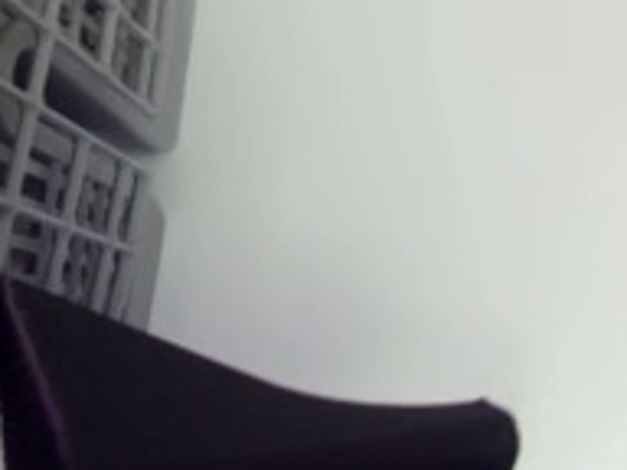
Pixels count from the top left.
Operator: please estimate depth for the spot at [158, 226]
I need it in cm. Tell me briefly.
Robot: The spot at [158, 226] sits 20.1 centimeters from the camera.
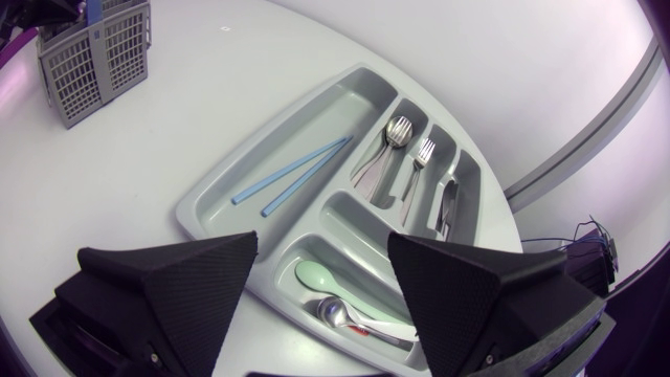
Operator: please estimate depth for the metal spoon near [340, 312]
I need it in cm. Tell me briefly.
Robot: The metal spoon near [340, 312] sits 18.6 centimeters from the camera.
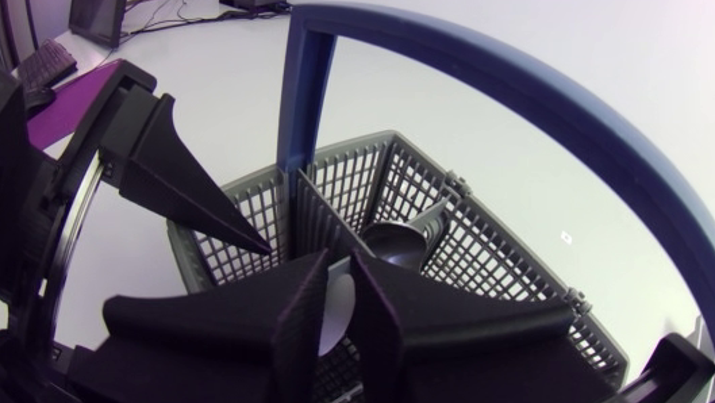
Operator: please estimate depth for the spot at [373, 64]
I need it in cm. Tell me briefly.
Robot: The spot at [373, 64] sits 55.2 centimeters from the camera.
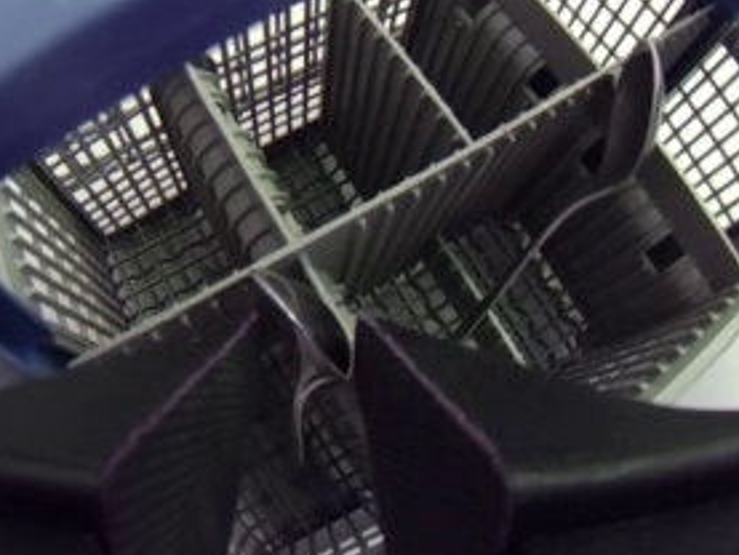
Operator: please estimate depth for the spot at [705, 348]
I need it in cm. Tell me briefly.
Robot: The spot at [705, 348] sits 13.5 centimeters from the camera.
